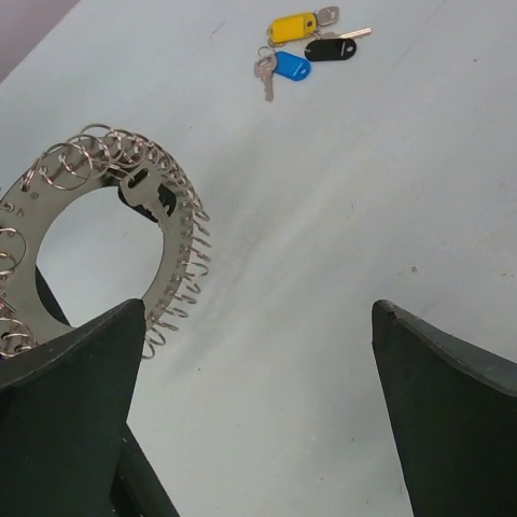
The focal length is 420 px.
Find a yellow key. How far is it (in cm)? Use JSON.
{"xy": [292, 27], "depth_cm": 40.3}
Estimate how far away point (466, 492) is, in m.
0.082
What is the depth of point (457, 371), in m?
0.085
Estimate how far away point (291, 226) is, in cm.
34.8
